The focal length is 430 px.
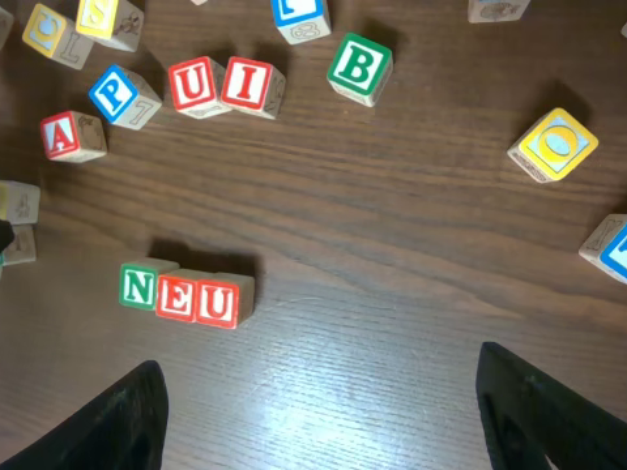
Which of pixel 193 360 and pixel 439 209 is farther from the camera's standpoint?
pixel 193 360

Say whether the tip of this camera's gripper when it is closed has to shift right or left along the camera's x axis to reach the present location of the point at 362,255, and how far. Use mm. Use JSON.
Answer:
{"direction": "right", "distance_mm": 35}

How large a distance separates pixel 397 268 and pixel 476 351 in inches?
2.89

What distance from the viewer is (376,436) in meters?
0.295

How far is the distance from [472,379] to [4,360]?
0.387 meters

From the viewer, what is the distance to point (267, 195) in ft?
0.985

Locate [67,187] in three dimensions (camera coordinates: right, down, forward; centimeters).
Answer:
(-19.9, -3.9, 33.8)

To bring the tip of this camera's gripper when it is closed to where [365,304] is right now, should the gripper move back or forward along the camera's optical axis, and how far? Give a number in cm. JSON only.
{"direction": "forward", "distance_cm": 19.5}

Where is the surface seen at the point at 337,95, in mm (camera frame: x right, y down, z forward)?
(16, -93, 284)

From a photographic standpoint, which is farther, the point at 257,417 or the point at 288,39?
the point at 257,417

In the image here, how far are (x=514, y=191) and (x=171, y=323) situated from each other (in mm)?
260

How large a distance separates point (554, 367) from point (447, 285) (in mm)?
82

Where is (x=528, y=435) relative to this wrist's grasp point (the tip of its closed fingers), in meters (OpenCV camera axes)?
(0.041, 0.002, -0.018)

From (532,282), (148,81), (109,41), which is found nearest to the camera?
(532,282)

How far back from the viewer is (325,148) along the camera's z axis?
11.36 inches

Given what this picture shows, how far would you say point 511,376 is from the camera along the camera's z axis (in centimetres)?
8.0

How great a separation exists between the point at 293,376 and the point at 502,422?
0.236 metres

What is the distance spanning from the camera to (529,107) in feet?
0.847

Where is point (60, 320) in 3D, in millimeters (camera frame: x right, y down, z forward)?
(-211, 71, 349)

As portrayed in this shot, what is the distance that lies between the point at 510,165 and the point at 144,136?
258 mm

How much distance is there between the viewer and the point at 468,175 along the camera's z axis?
0.884ft

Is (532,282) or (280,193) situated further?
(280,193)

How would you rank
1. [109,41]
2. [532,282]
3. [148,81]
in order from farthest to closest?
[148,81] > [109,41] > [532,282]

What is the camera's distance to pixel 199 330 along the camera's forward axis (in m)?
0.321

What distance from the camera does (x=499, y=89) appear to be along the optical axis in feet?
0.857

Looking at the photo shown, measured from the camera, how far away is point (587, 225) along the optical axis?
0.840ft

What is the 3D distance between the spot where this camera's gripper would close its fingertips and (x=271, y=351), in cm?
22.2
